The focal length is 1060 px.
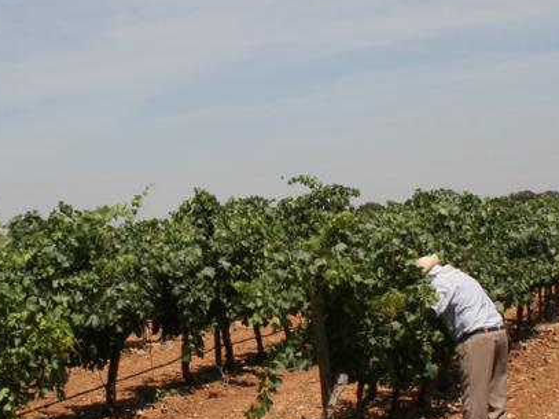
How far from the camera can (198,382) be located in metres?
16.5

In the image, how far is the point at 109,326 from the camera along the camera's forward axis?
44.0ft

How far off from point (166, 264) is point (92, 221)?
10.5 ft

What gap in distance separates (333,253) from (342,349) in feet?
4.29

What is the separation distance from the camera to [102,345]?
45.2 feet

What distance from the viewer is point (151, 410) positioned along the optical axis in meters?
14.3

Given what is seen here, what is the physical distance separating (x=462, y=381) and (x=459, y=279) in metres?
0.94

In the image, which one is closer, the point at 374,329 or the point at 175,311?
the point at 374,329

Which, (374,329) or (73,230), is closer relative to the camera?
(374,329)

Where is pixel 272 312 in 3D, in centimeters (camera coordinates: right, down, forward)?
(-6, 88, 912)

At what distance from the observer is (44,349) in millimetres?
9770

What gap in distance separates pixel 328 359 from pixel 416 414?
325cm

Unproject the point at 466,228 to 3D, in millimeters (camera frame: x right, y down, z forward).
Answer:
(2448, 256, 14045)

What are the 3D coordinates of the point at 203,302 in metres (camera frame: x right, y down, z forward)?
(-1.07, 1.32, 14.94)

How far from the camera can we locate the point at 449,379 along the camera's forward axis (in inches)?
536

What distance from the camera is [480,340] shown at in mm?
9639

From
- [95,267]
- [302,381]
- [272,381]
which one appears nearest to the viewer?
[272,381]

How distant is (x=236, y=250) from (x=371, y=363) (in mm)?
6386

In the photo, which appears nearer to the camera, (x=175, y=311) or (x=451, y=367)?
(x=451, y=367)

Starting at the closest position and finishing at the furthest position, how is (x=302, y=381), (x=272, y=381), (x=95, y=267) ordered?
1. (x=272, y=381)
2. (x=95, y=267)
3. (x=302, y=381)

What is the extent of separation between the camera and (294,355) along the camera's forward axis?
9.37 meters

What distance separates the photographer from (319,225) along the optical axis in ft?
29.6

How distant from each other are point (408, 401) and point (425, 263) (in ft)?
11.9
